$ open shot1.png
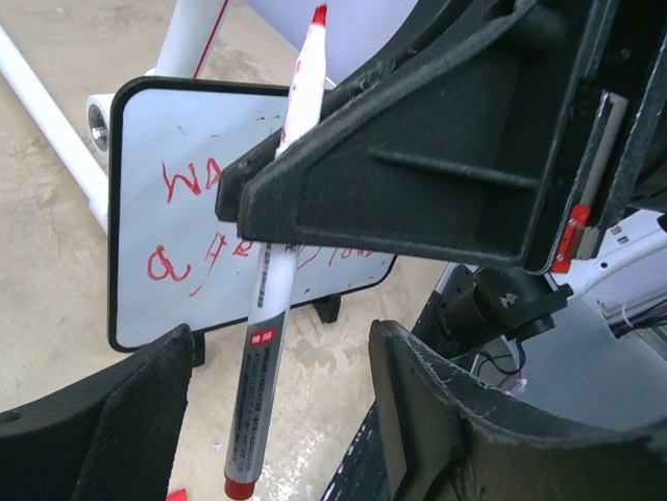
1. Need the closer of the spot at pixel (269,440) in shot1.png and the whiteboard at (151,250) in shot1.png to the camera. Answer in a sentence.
Weighing the spot at pixel (269,440) in shot1.png against the whiteboard at (151,250) in shot1.png for camera distance, the nearer is the whiteboard at (151,250) in shot1.png.
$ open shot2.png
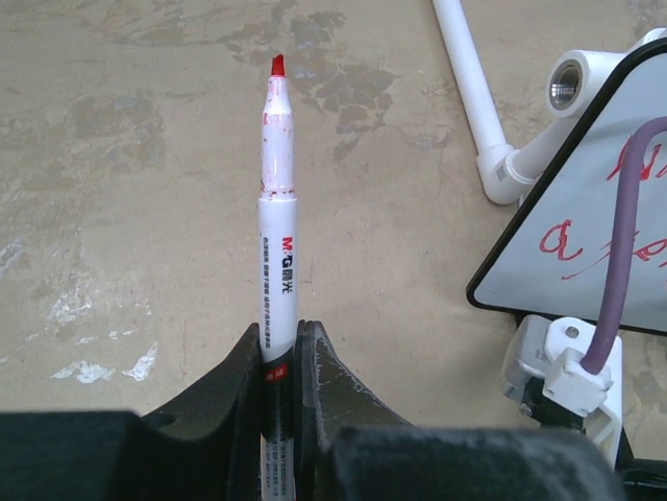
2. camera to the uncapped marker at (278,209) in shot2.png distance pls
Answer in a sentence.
The range from the camera to the uncapped marker at (278,209) in shot2.png is 11.1 cm.
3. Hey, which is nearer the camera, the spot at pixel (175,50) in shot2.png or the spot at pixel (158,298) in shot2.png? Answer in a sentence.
When the spot at pixel (175,50) in shot2.png and the spot at pixel (158,298) in shot2.png are compared by distance to the camera, the closer is the spot at pixel (158,298) in shot2.png.
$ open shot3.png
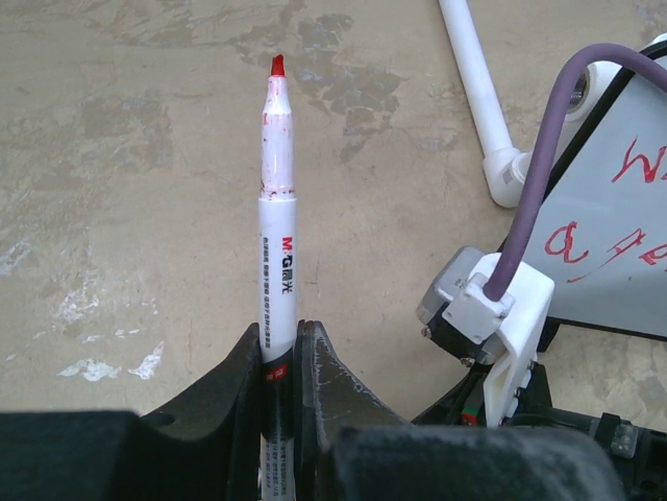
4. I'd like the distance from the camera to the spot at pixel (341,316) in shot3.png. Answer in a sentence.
The camera sees the spot at pixel (341,316) in shot3.png at a depth of 35.8 cm.
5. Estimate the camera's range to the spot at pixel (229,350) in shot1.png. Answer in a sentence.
Measured from the camera, the spot at pixel (229,350) in shot1.png is 40.2 cm away.
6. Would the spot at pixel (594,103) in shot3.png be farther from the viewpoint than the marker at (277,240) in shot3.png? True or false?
true
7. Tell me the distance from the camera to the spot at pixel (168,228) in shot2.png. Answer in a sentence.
By my estimate, the spot at pixel (168,228) in shot2.png is 35.6 cm from the camera.
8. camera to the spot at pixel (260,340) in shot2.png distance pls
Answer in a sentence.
The spot at pixel (260,340) in shot2.png is at a depth of 11.6 cm.
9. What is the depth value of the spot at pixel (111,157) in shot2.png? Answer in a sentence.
The estimated depth of the spot at pixel (111,157) in shot2.png from the camera is 36.8 cm.
